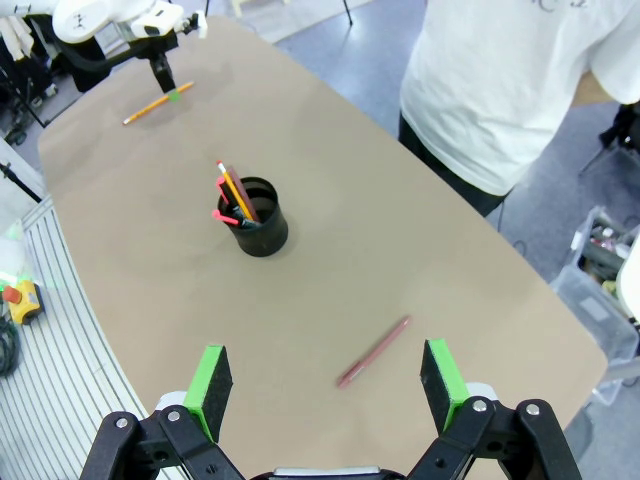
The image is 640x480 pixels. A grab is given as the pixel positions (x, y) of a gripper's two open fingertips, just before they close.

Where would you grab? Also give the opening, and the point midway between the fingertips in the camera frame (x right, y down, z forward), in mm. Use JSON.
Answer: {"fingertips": [[220, 230], [283, 209]], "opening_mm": 90, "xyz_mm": [-91, -41, 480]}

